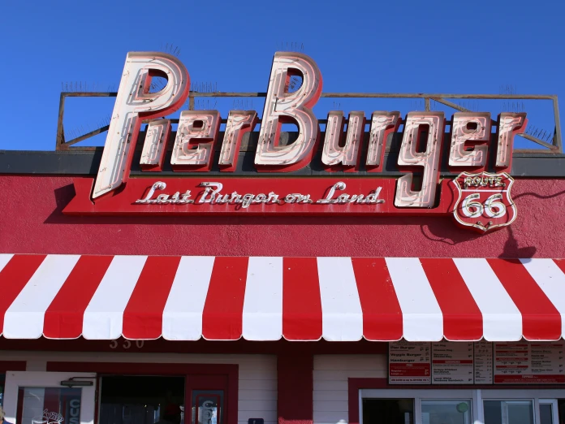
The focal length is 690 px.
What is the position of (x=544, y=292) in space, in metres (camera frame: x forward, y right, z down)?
(8.59, 3.26, 1.00)

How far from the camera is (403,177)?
9.61m

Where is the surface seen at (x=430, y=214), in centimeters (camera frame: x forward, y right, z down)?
(948, 203, 3)

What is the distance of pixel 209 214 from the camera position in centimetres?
957

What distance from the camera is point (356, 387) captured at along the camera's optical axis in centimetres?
913

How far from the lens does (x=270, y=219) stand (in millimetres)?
9604

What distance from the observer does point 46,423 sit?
9148 mm

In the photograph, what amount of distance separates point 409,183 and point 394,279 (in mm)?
1464

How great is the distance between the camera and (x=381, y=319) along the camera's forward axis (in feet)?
26.2

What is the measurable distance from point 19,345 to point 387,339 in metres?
4.91

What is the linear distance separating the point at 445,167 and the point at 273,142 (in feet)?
8.02

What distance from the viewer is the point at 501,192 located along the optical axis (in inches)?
375

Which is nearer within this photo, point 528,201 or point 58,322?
point 58,322

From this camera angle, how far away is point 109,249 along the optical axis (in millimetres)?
9530

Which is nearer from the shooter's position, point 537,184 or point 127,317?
point 127,317

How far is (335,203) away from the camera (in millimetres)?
9500

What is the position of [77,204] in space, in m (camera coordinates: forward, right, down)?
(9.53, -2.80, -0.11)

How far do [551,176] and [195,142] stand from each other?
5.05 metres

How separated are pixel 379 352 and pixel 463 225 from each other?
81.0 inches

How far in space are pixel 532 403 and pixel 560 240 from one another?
88.0 inches
